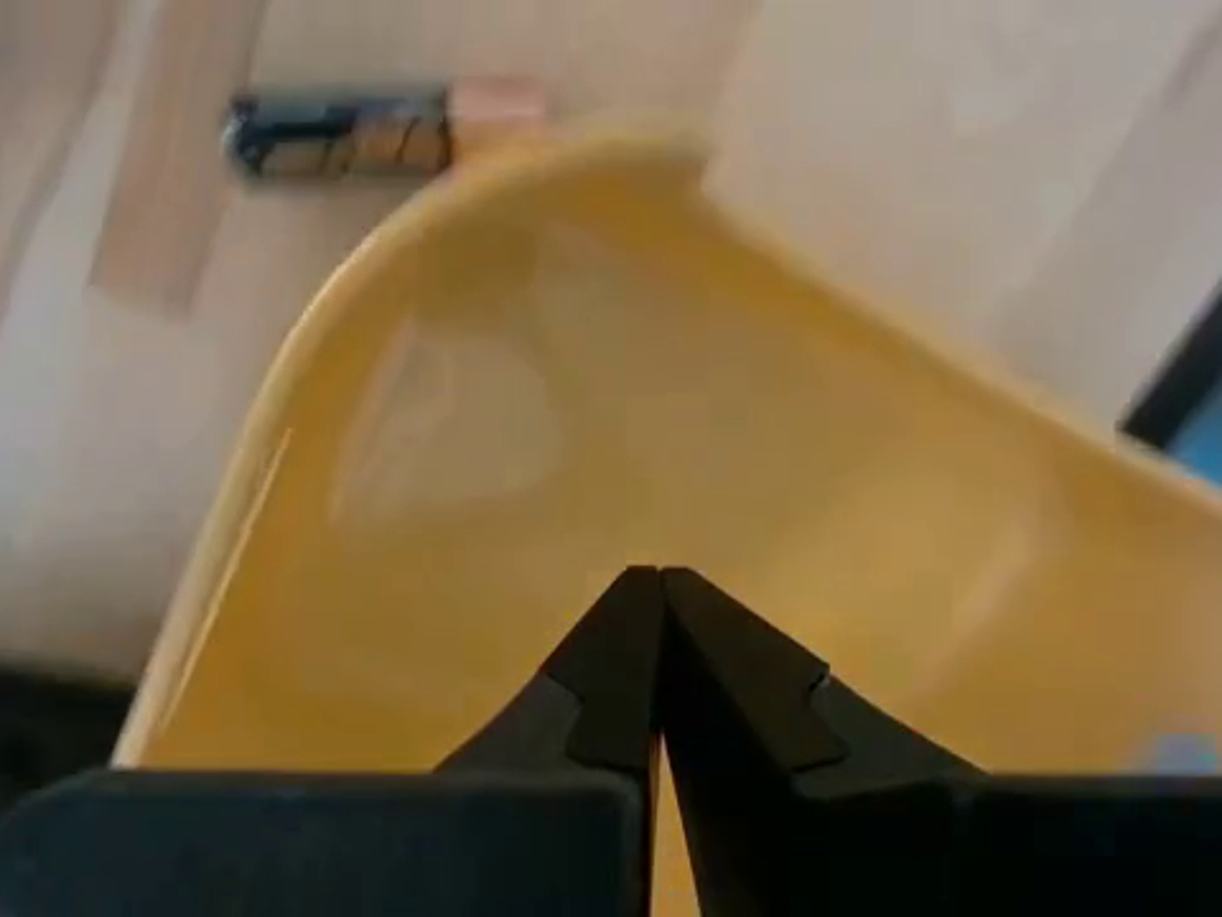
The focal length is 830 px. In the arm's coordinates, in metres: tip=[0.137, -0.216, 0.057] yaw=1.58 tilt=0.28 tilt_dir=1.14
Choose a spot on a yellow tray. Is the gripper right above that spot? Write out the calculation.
Yellow tray: at (533, 436)
Going straight down, the gripper lands at: (554, 408)
Error right in the image ~ -0.005 m
Error up in the image ~ -0.006 m
Image right, in the arm's axes = (cos(yaw), sin(yaw)) = (cos(1.58), sin(1.58)) = (-0.009, 1.000)
Image up, in the arm's axes = (-sin(yaw), cos(yaw)) = (-1.000, -0.009)
Move = error right * image right + error up * image up = -0.005 * (-0.009, 1.000) + (-0.006) * (-1.000, -0.009) = (0.006, -0.005) m
New position = tip + move = (0.137, -0.216) + (0.006, -0.005) = (0.143, -0.221) m
Length of the move = sqrt(0.006**2 + (-0.005)**2) = 0.008 m
Lined up (within 0.02 m)? 0.008 < 0.02, so yes
